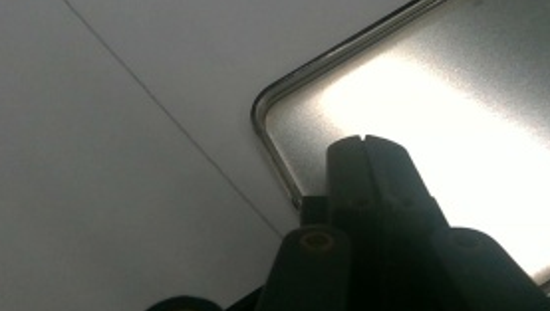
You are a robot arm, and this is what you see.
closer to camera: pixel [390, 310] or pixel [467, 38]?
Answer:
pixel [390, 310]
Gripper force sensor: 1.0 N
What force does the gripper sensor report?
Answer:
The gripper force sensor reports 1.0 N.
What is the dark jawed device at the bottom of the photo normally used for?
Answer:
It is normally used for gripping and holding objects.
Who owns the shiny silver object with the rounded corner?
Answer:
The photo can't show who owns it, so I can't tell.
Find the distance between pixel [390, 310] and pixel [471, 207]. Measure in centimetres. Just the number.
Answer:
4.5
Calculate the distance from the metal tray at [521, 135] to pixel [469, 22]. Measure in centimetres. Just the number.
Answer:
3.4
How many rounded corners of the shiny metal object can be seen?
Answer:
Just one.
